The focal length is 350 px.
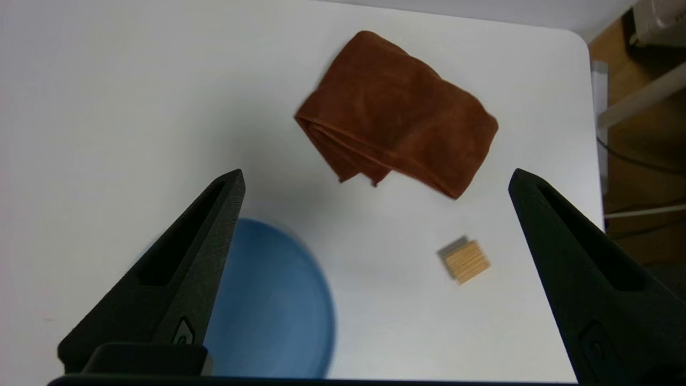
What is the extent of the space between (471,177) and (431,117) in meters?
0.074

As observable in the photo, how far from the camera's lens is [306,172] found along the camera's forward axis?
1.217 feet

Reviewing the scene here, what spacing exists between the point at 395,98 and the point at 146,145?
27.2 cm

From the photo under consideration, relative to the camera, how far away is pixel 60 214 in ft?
1.135

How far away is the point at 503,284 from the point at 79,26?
1.823 ft

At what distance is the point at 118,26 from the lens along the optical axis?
0.405m

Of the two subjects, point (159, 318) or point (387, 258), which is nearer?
point (159, 318)

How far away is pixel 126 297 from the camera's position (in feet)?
0.225

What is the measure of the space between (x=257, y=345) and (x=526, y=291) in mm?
270

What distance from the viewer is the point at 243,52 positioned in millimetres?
404

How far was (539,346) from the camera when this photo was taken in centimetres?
33.8

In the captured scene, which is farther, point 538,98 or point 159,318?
point 538,98

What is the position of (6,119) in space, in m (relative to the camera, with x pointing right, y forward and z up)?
(-0.362, 0.368, 0.081)

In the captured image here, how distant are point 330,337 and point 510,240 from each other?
0.687 feet

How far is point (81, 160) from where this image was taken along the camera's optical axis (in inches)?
14.23

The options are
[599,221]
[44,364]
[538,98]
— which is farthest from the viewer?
[538,98]

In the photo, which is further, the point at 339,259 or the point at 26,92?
the point at 26,92

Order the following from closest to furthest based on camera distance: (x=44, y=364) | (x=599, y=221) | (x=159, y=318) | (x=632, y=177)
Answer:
(x=159, y=318)
(x=44, y=364)
(x=599, y=221)
(x=632, y=177)

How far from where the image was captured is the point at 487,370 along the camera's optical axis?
1.083 ft

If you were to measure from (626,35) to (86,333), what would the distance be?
184.8cm

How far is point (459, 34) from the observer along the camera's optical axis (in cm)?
42.8

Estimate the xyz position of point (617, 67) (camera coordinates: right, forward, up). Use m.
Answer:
(1.039, 1.317, 0.490)

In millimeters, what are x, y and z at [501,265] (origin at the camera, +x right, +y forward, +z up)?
(161, 357, -73)
